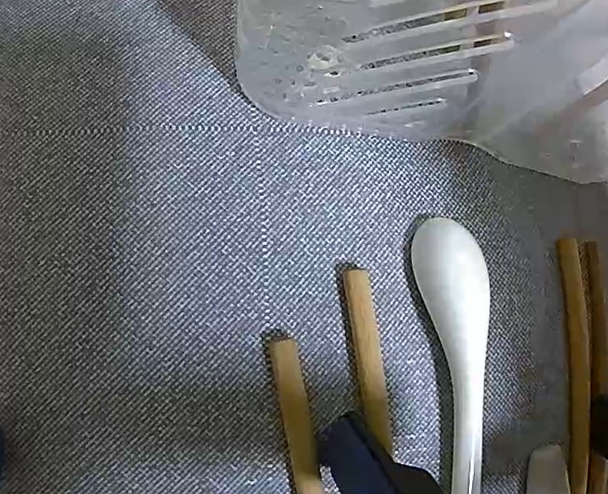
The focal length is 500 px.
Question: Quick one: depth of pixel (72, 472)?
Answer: approximately 3.7 in

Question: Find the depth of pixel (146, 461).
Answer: approximately 3.9 in

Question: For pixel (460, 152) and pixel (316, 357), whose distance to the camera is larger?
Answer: pixel (460, 152)

